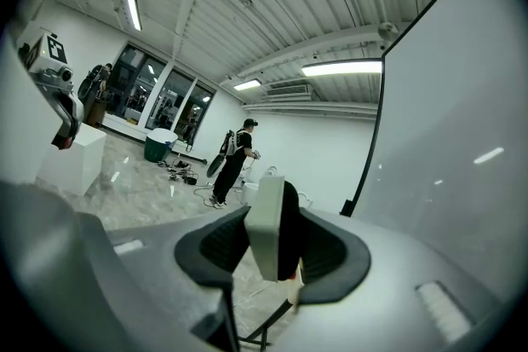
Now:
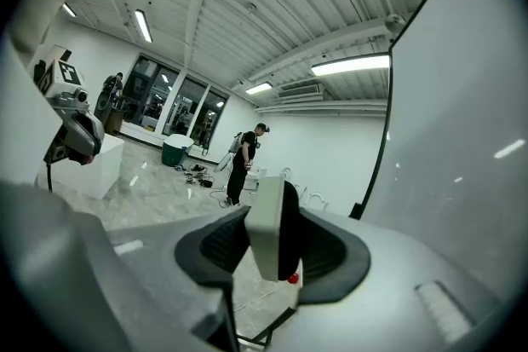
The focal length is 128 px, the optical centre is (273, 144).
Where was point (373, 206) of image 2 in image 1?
[361, 204]
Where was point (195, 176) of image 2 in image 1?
[179, 173]
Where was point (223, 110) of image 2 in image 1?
[209, 105]
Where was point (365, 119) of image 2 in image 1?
[351, 121]
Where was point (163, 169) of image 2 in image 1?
[145, 164]
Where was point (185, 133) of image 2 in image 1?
[169, 127]
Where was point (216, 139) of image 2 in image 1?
[201, 135]
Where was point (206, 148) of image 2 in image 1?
[190, 144]
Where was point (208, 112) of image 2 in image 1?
[193, 107]
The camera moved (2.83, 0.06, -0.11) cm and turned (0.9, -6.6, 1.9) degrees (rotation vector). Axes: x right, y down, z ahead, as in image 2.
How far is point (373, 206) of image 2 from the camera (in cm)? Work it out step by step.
Same point in image 1: (361, 204)
Lens distortion: too large to triangulate
Estimated depth ≈ 24.1 cm
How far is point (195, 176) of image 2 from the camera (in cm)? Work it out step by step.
Same point in image 1: (179, 173)
Lens distortion: too large to triangulate
Estimated depth ≈ 264.3 cm
